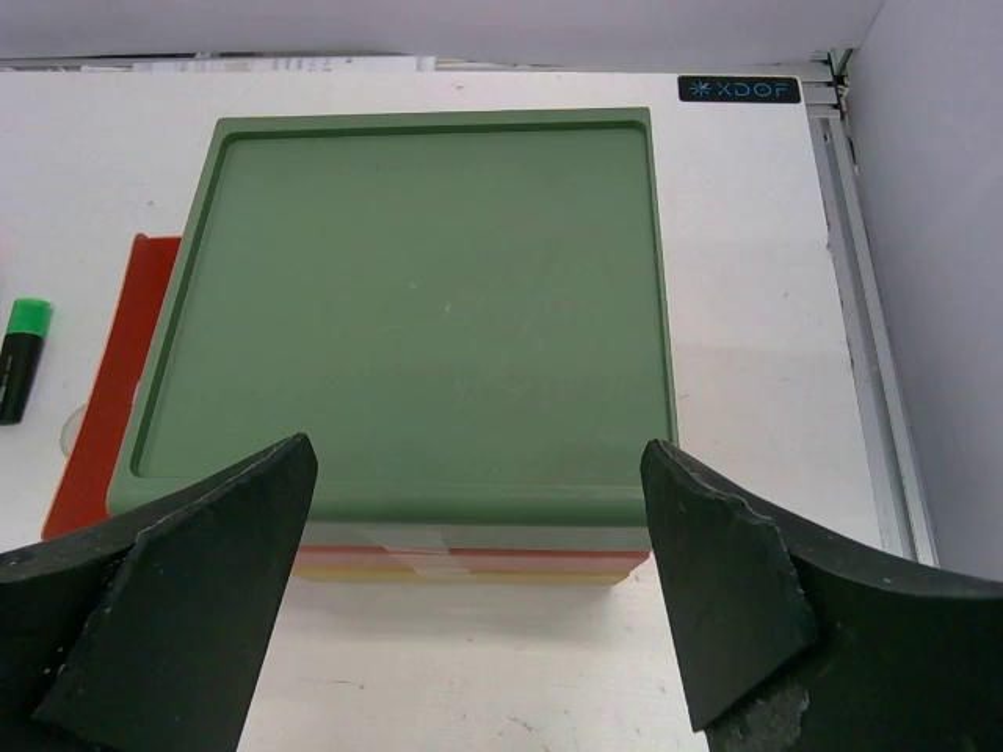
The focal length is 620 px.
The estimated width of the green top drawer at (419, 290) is 0.19 m.
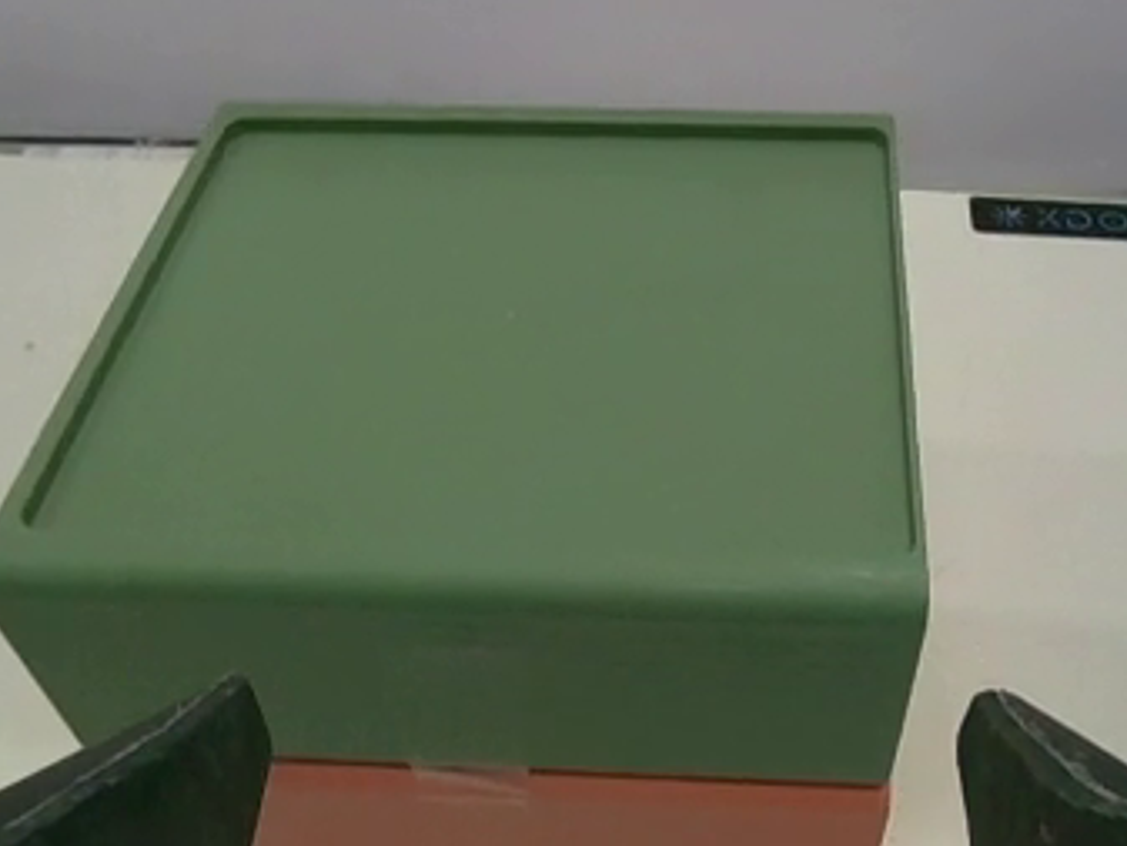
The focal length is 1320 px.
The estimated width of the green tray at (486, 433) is 0.20 m.
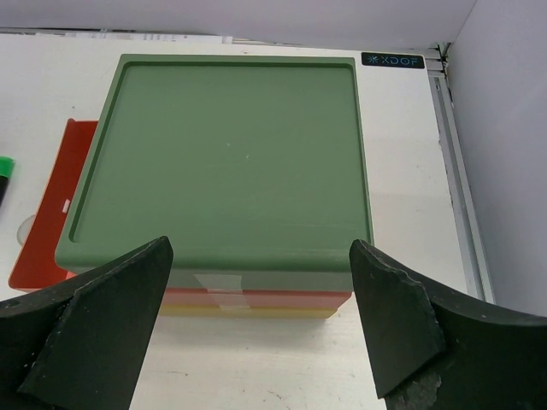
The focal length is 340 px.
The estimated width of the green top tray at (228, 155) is 0.19 m.
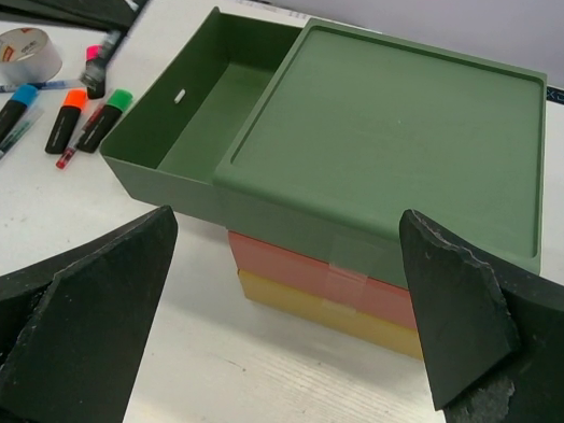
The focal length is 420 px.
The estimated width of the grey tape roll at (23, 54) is 0.08 m.
